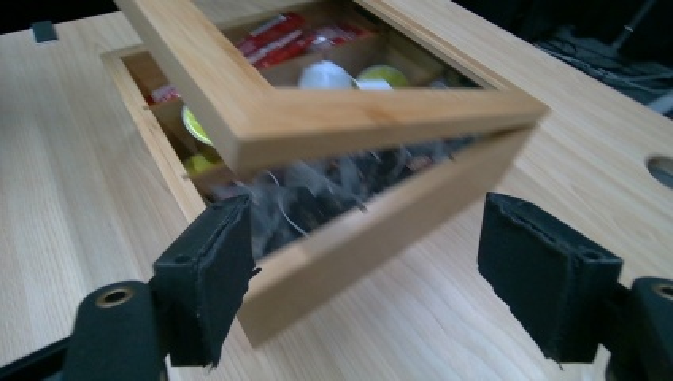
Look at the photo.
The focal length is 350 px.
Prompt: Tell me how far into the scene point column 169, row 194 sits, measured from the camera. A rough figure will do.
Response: 11 inches

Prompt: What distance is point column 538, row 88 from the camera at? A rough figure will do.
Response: 16 inches

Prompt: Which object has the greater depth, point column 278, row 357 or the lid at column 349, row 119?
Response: point column 278, row 357

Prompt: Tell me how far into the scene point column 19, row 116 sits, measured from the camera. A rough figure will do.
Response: 12 inches

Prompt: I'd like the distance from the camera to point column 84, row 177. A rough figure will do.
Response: 11 inches

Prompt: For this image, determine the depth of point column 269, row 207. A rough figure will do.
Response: 8 inches

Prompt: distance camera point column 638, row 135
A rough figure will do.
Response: 14 inches

